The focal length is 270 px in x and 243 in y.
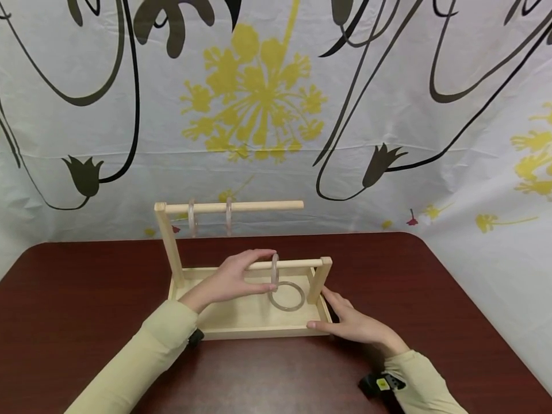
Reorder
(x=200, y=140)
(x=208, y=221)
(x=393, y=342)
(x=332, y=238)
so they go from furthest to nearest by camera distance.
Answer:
(x=332, y=238) > (x=208, y=221) > (x=200, y=140) > (x=393, y=342)

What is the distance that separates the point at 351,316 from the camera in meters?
0.49

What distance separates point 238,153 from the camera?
0.52 meters

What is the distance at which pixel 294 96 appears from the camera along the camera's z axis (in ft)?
1.51

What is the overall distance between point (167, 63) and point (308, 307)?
543mm

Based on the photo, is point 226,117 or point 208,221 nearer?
point 226,117

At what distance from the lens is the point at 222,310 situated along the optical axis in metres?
0.53

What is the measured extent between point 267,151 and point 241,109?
10.3 cm

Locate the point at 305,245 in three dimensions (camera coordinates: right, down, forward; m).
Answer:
(0.072, 0.108, 0.701)

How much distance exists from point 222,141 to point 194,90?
0.354ft

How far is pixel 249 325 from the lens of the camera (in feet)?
1.68

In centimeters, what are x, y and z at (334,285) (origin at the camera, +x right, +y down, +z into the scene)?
(12.3, 18.6, 61.5)

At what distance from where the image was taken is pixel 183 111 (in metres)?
0.44

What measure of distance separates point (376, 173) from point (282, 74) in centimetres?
31.5

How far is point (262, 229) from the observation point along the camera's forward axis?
27.29 inches

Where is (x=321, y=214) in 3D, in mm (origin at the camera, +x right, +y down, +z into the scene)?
(107, 21, 684)

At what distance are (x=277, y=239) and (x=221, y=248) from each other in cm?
14.9

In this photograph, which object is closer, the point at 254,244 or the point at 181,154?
the point at 181,154

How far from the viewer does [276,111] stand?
47.3cm

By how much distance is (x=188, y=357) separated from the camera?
45.0cm

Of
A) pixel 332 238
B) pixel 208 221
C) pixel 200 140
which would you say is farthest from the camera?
pixel 332 238

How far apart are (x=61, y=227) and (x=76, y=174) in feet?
0.64
